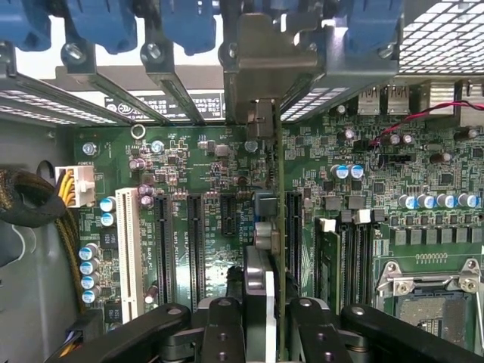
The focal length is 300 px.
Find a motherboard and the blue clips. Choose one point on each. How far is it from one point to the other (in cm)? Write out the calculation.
Motherboard: pixel (212, 158), depth: about 18.7 cm
Blue clips: pixel (189, 23), depth: about 6.7 cm
Gap across the image: about 2.1 cm
Depth gap = 18.7 - 6.7 = 12.0 cm
Straight-line distance = sqrt(gap across the image^2 + depth gap^2) = sqrt(2.1^2 + 12.0^2) = 12.2 cm
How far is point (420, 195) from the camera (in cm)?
19.4
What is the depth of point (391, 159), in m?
0.188
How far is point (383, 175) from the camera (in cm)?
19.3
